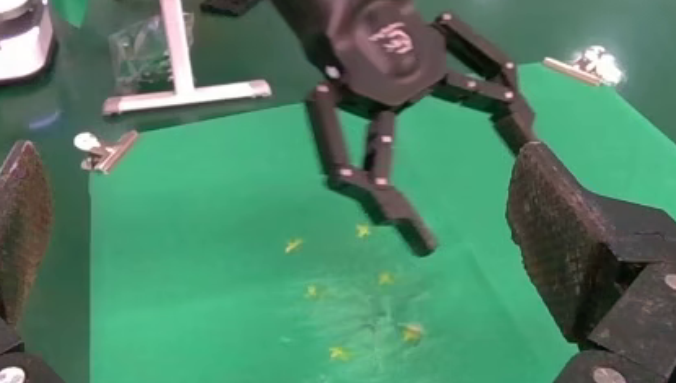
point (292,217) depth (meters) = 0.690
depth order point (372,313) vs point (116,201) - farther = point (116,201)
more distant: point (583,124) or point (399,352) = point (583,124)
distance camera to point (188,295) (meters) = 0.607
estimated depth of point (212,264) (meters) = 0.637
